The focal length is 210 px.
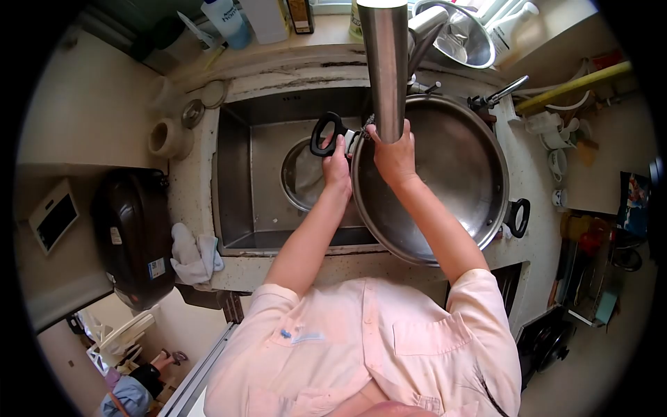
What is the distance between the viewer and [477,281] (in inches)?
9.84

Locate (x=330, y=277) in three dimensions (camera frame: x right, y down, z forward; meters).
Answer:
(-0.017, 0.156, 0.500)

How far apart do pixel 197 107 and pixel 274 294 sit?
0.525 metres

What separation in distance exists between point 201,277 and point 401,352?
49.7 centimetres

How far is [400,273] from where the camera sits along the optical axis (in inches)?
19.63

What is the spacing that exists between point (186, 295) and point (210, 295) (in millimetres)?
136

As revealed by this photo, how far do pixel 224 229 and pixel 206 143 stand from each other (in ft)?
0.782

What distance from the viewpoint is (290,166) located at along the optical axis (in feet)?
2.094

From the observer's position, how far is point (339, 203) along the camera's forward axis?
0.372 metres

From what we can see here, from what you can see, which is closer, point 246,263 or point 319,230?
point 319,230

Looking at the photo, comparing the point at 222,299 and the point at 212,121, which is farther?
the point at 222,299

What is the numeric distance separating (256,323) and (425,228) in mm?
286

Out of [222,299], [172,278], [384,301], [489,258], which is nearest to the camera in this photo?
[384,301]

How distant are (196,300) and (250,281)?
39.8cm

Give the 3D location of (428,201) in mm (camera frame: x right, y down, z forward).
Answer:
(143, -18, 315)

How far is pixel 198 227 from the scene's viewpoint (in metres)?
0.479

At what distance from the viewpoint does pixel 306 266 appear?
1.146ft

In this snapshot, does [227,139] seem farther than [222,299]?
No

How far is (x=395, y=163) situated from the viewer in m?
0.325

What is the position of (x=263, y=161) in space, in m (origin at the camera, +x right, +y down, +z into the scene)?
(-0.255, -0.176, 0.684)

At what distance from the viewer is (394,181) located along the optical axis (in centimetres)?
33.2

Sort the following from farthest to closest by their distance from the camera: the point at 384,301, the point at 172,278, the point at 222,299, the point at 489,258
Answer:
1. the point at 222,299
2. the point at 489,258
3. the point at 172,278
4. the point at 384,301

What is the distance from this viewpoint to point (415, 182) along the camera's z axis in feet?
1.068
